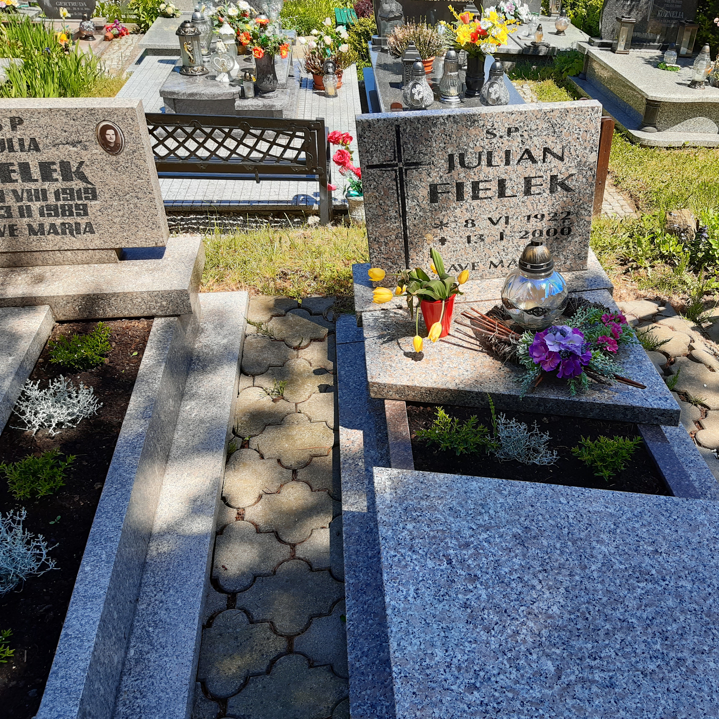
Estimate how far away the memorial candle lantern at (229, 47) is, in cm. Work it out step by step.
Edge pixels: (225, 22), (229, 72)
True span ≈ 29.6 cm
Span in pixels = √((229 − 225)² + (72 − 22)²) = 50 px
Focal length ≈ 720 px
Distance = focal length × true span ÷ span in pixels = 720 × 29.6 ÷ 50 = 426.2 cm
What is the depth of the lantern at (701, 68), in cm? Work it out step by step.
Edge pixels: (707, 44), (698, 87)
True span ≈ 32.3 cm
Span in pixels = √((707 − 698)² + (87 − 44)²) = 44 px
Distance = focal length × true span ÷ span in pixels = 720 × 32.3 ÷ 44 = 528.5 cm
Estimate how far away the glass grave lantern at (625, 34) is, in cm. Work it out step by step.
Edge pixels: (626, 16), (621, 53)
True span ≈ 29.4 cm
Span in pixels = √((626 − 621)² + (53 − 16)²) = 37 px
Distance = focal length × true span ÷ span in pixels = 720 × 29.4 ÷ 37 = 572.1 cm
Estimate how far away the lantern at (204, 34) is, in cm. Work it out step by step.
Edge pixels: (194, 9), (209, 53)
True span ≈ 33.3 cm
Span in pixels = √((209 − 194)² + (53 − 9)²) = 46 px
Distance = focal length × true span ÷ span in pixels = 720 × 33.3 ÷ 46 = 521.2 cm
